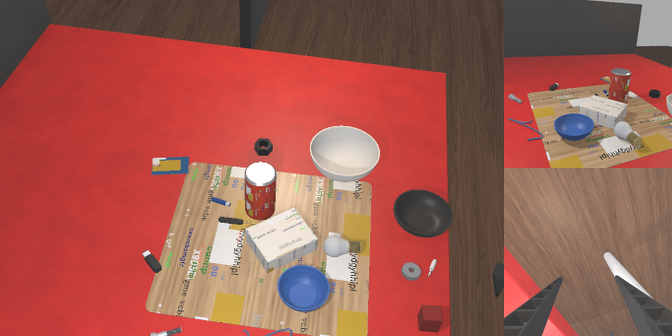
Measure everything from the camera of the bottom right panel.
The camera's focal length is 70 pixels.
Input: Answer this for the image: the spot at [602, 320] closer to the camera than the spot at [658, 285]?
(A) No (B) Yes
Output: (A) No
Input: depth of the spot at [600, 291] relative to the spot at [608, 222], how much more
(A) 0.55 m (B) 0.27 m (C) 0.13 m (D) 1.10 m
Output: (B) 0.27 m
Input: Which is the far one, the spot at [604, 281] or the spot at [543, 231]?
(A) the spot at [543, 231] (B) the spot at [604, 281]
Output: (B) the spot at [604, 281]
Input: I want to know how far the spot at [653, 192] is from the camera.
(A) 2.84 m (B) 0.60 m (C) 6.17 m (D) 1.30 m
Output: (B) 0.60 m
